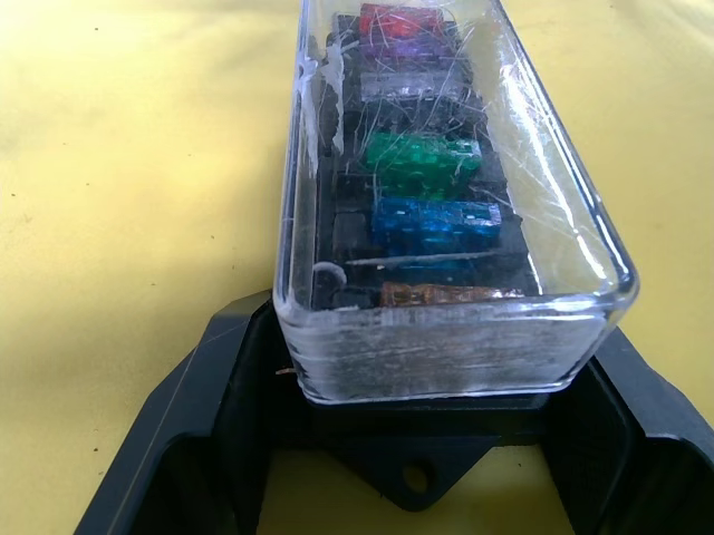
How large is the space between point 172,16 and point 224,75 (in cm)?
5.5

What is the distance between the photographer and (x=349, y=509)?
0.251 feet

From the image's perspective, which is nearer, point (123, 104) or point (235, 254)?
point (235, 254)

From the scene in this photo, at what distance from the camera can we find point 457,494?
0.075m

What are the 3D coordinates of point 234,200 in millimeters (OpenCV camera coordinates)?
(-34, -17, 118)

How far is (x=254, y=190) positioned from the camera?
0.395 feet

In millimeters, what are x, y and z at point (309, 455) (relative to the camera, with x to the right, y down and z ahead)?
(-9, 33, 76)

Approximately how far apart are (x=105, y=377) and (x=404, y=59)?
0.301 ft

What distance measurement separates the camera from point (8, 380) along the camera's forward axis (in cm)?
8.7

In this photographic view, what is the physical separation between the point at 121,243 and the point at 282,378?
6.5 cm

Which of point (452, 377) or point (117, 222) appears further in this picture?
point (117, 222)

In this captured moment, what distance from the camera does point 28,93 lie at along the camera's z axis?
0.152 metres

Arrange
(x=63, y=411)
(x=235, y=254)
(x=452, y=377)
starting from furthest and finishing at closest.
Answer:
(x=235, y=254) > (x=63, y=411) > (x=452, y=377)

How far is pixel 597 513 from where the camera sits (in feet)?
0.208

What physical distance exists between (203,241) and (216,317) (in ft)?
0.144

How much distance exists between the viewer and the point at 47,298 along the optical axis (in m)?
0.100

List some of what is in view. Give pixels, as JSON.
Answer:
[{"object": "clear cover", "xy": [447, 167]}]

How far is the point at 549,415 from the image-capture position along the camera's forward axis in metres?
0.072
